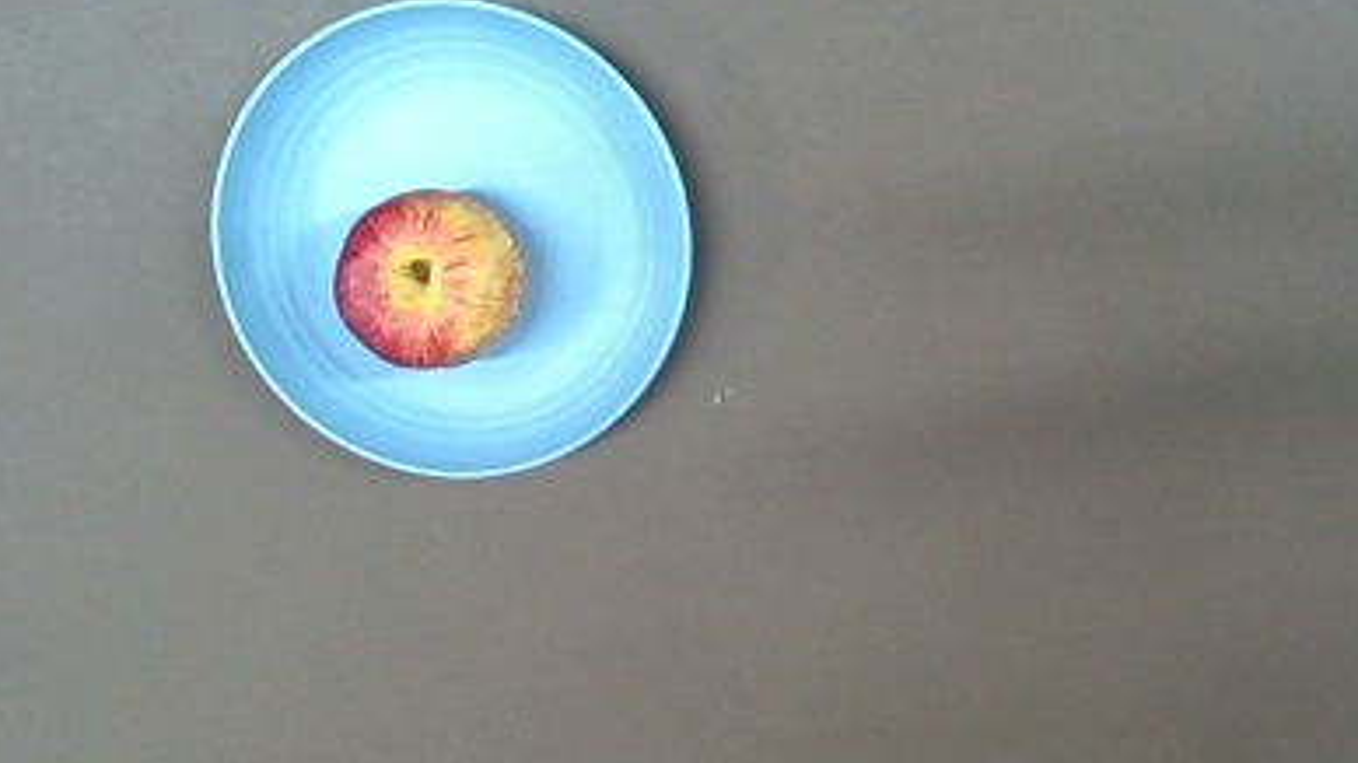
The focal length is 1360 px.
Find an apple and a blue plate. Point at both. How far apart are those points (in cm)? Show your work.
Apple: pixel (432, 264), depth ≈ 52.2 cm
Blue plate: pixel (463, 96), depth ≈ 56.6 cm
Difference across the image ≈ 7.5 cm
Depth difference = 56.6 - 52.2 = 4.4 cm
Distance = √(difference across the image² + depth difference²) = √(7.5² + 4.4²) = 8.7 cm
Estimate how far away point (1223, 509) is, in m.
0.614
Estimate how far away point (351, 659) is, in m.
0.627
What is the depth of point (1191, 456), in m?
0.609
